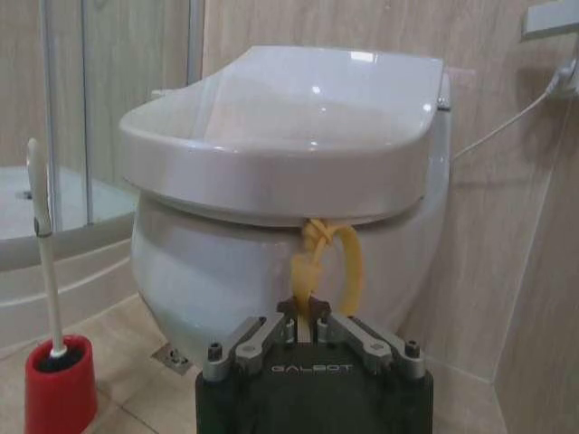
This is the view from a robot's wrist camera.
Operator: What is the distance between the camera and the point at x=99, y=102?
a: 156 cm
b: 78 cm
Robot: b
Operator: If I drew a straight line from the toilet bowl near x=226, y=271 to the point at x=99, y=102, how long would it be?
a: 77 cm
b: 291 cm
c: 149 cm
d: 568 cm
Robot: a
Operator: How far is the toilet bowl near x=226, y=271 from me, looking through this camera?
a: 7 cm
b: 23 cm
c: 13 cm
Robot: b
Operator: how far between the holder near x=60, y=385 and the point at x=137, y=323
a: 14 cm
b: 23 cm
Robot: b
